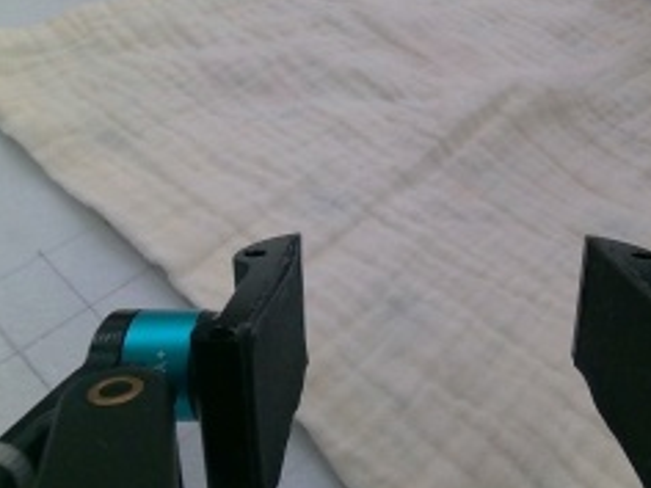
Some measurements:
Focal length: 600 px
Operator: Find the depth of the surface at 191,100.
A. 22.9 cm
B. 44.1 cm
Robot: A
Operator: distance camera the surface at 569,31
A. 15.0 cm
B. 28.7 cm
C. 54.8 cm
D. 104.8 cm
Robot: B
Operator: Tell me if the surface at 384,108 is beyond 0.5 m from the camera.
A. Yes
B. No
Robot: B
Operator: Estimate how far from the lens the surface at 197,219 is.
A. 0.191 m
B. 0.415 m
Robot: A
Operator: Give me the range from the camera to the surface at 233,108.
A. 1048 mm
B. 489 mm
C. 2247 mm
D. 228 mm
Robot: D
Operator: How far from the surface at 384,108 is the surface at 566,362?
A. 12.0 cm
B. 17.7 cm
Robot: A
